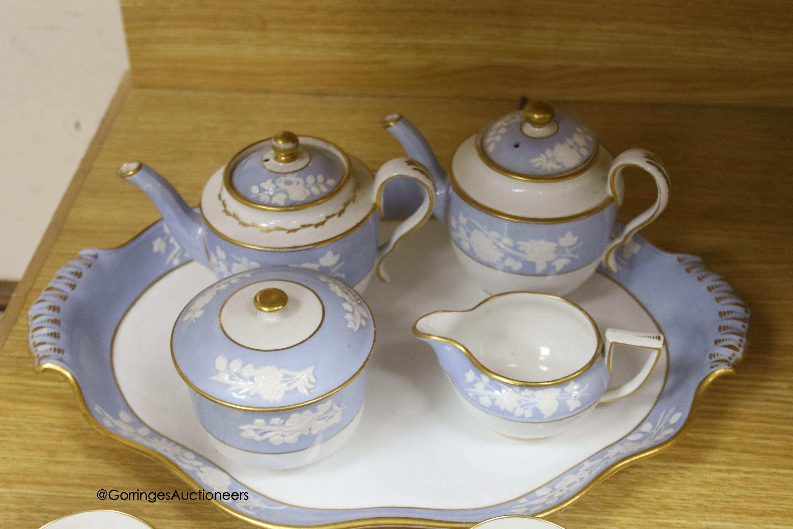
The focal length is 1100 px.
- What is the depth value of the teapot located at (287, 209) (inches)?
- About 25 in
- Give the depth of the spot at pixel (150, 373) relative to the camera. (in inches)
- About 26 in
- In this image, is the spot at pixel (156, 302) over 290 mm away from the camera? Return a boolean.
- True
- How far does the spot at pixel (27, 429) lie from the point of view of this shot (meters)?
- About 0.65 m
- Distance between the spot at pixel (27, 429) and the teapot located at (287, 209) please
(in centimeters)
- About 20 cm
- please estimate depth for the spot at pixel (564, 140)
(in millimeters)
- About 645 mm
